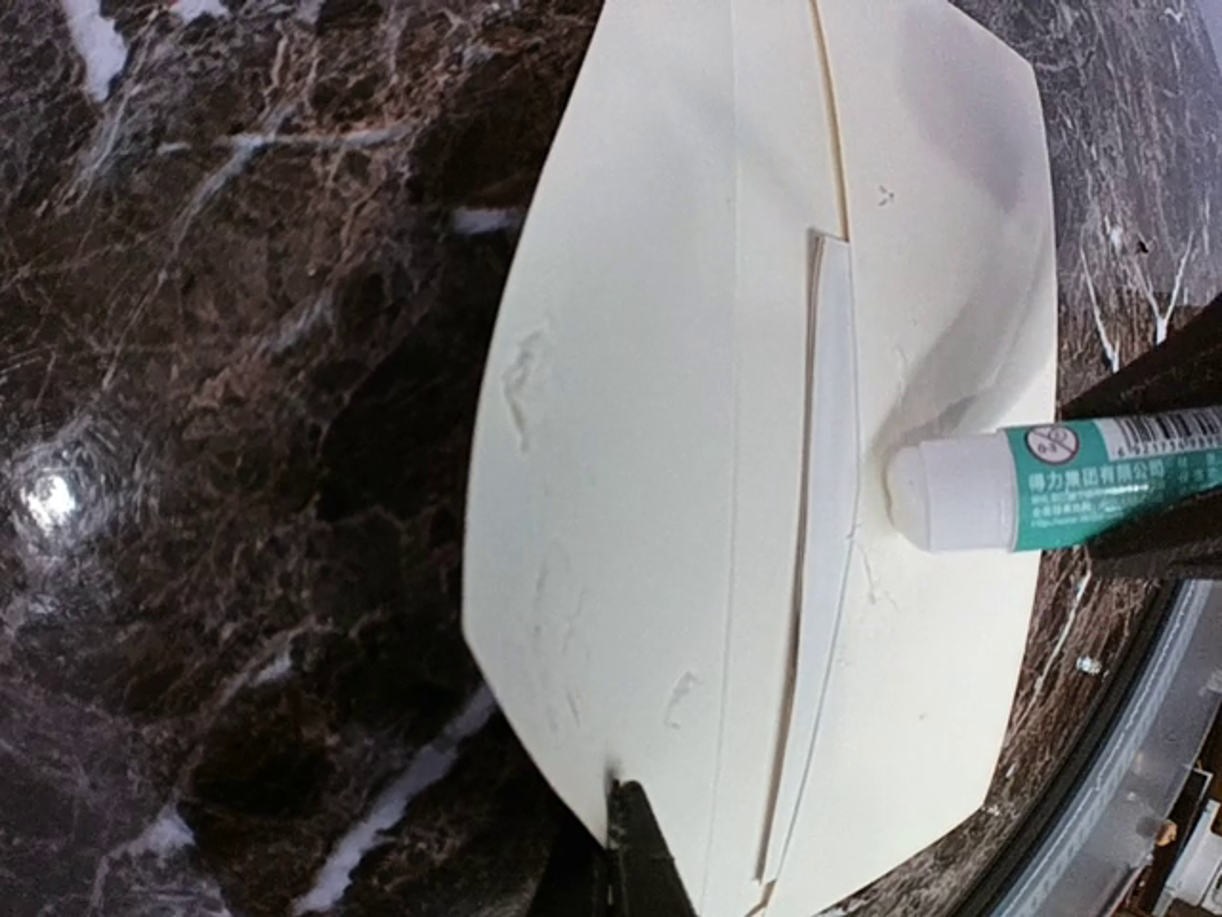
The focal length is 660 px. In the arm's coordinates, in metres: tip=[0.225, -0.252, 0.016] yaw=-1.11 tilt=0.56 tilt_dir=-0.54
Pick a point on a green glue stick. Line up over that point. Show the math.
Green glue stick: at (1020, 488)
Going straight down, the gripper lands at: (597, 794)
Offset right in the picture: about 0.067 m
Offset up in the picture: about 0.047 m
Picture right, in the arm's axes = (cos(yaw), sin(yaw)) = (cos(-1.11), sin(-1.11)) = (0.445, -0.896)
Picture up, in the arm's axes = (-sin(yaw), cos(yaw)) = (0.896, 0.445)
Move = offset right * picture right + offset up * picture up = 0.067 * (0.445, -0.896) + 0.047 * (0.896, 0.445) = (0.072, -0.039) m
Goal = tip + move = (0.225, -0.252) + (0.072, -0.039) = (0.297, -0.291) m
Length of the move = sqrt(0.072^2 + (-0.039)^2) = 0.082 m
Already lined up (within 0.02 m)? 0.082 >= 0.02, so no
